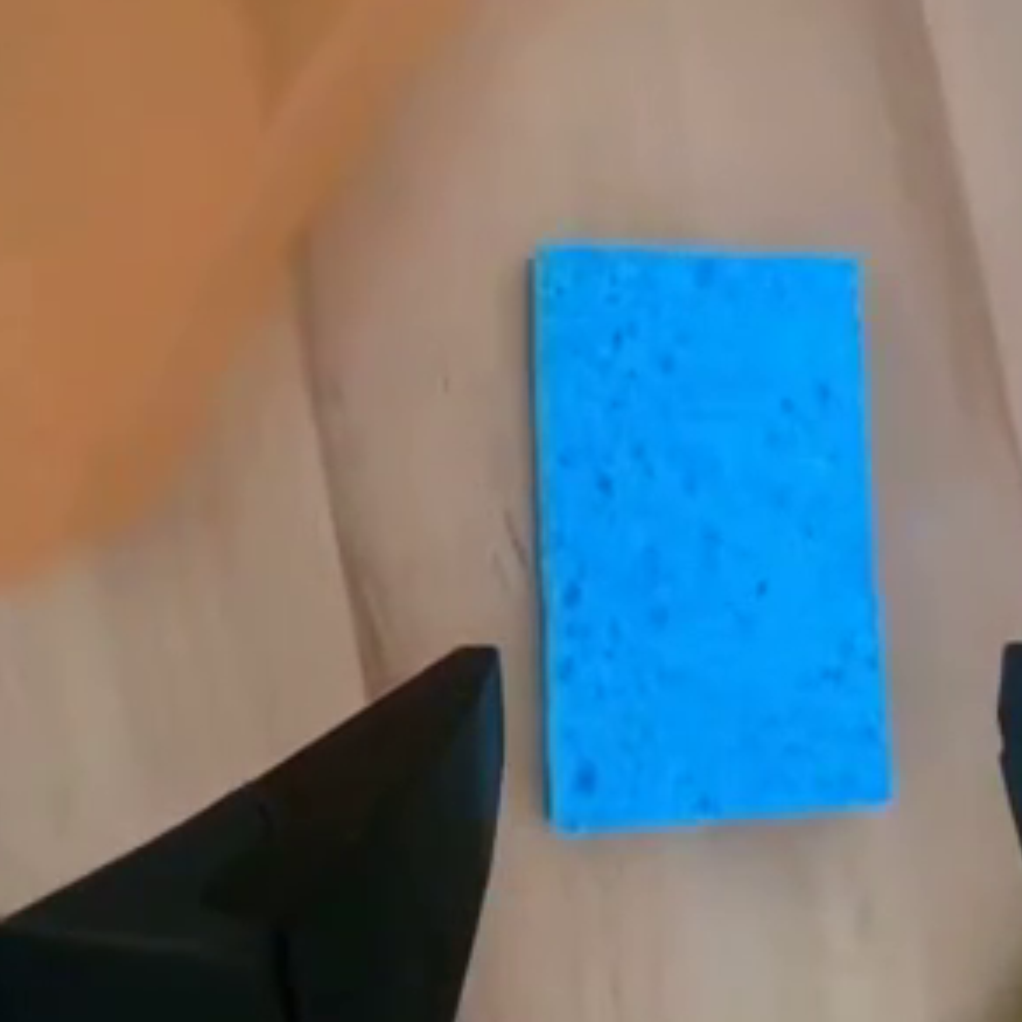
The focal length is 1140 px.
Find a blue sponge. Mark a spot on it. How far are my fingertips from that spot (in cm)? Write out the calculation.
Where the fingertips would meet: at (762, 705), depth ≈ 11.0 cm
Blue sponge: at (705, 484), depth ≈ 20.3 cm
Ahead = object depth - fingertip depth = 20.3 - 11.0 = 9.3 cm
Right of the fingertips ≈ -0.2 cm
Down from the fingertips ≈ -2.3 cm
Distance = sqrt(ahead^2 + right^2 + down^2) = sqrt(9.3^2 + (-0.2)^2 + (-2.3)^2) = 9.6 cm
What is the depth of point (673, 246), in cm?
22.2
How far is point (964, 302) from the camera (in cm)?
23.6
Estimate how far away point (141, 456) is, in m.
0.19
